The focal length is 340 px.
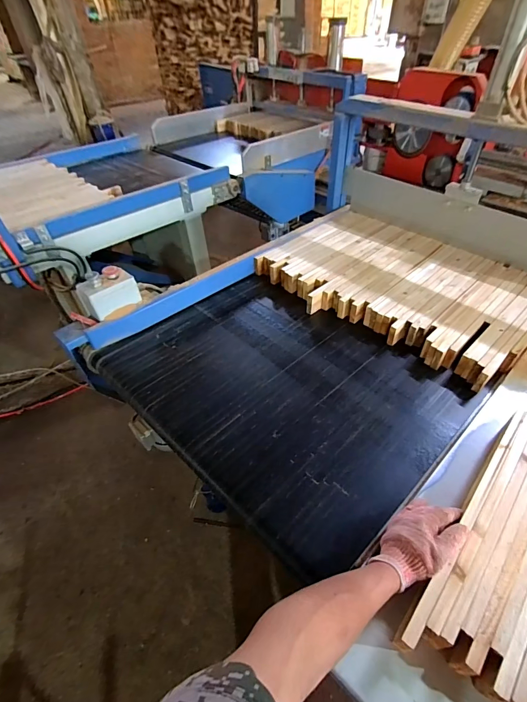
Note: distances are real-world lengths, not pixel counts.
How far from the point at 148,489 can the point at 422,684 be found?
1403 millimetres

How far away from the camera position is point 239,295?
1108mm

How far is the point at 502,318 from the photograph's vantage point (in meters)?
0.865

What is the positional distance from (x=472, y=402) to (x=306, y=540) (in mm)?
499

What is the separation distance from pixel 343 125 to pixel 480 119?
44.2 cm

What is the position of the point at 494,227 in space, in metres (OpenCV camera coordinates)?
(0.691, -0.355, 1.041)

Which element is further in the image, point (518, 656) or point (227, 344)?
point (227, 344)

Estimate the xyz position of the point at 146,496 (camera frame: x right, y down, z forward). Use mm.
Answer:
(-537, 683, 1522)

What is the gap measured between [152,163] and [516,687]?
2.427 meters

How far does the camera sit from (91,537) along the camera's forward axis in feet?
4.597

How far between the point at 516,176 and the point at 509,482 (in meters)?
2.079

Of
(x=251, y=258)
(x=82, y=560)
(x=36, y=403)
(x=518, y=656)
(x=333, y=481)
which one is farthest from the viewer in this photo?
(x=36, y=403)

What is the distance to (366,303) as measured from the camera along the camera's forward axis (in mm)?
942

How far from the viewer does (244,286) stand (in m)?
1.141

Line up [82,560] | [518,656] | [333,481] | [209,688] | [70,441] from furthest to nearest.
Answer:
1. [70,441]
2. [82,560]
3. [333,481]
4. [518,656]
5. [209,688]

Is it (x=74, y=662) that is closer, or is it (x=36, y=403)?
(x=74, y=662)

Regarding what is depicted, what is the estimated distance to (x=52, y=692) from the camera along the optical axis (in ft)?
3.343

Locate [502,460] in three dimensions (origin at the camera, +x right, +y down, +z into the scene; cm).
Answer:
(42.8, 19.8, 56.0)

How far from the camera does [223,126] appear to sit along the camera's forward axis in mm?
2517

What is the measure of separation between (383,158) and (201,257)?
4.575ft

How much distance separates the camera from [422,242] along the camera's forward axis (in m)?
1.176

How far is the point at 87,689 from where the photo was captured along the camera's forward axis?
1.027 m

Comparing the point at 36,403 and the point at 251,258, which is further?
the point at 36,403
